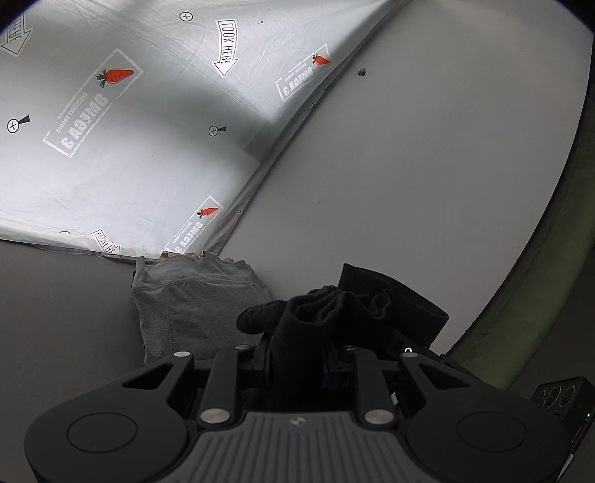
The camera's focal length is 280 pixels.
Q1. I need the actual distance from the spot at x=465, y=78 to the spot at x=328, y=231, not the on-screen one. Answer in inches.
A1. 21.8in

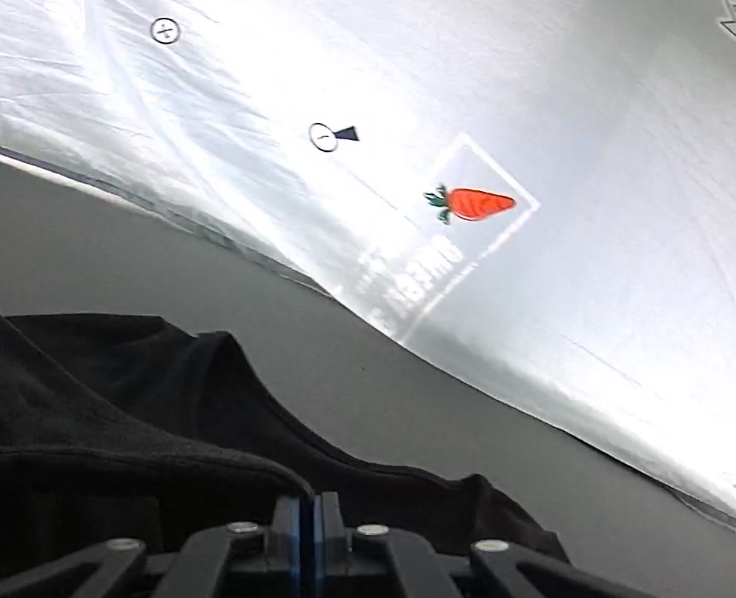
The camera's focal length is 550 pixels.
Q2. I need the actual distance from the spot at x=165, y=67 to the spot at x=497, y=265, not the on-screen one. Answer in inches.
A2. 14.2in

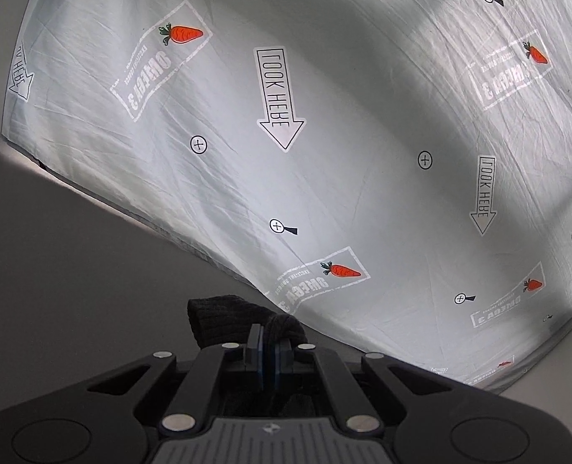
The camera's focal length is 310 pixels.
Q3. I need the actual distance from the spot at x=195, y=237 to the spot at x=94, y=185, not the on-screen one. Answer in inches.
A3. 8.6in

